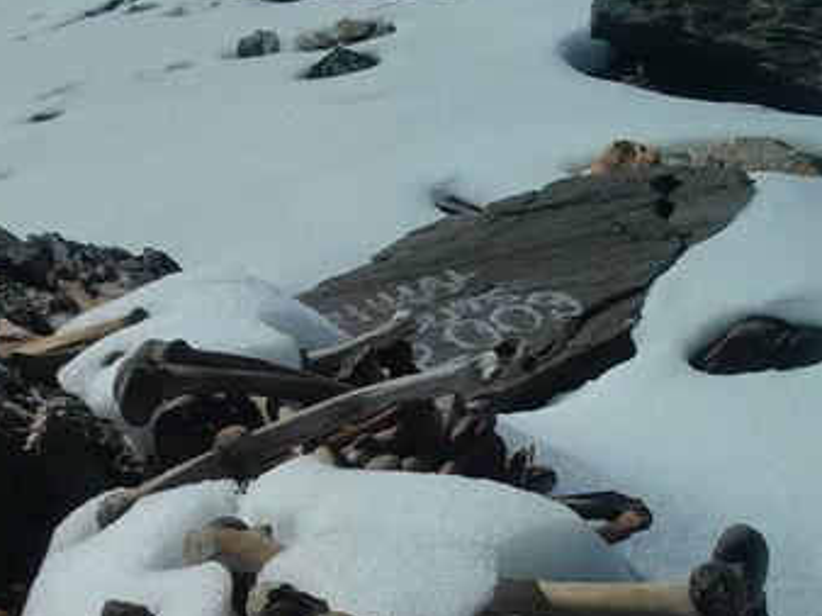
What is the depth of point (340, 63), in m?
6.45
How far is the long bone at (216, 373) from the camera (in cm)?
236.5
